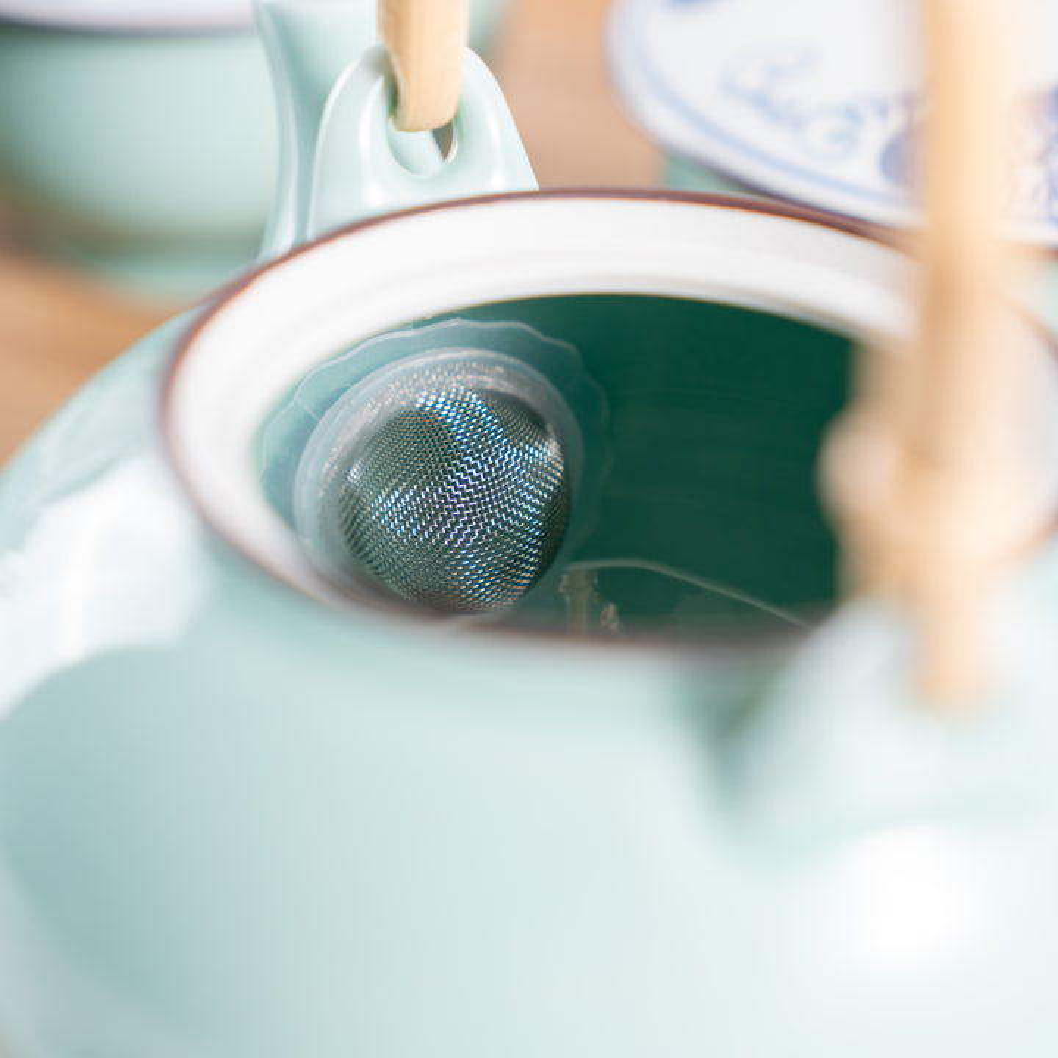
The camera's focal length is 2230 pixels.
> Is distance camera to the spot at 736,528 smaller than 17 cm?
no
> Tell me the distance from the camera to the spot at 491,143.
Depth: 23.3 cm.
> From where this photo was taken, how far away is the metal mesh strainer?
25.5 cm from the camera.
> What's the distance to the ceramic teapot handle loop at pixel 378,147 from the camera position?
About 22.8 cm.
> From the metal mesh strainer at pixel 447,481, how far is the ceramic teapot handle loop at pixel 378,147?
Somewhere around 4.4 cm.
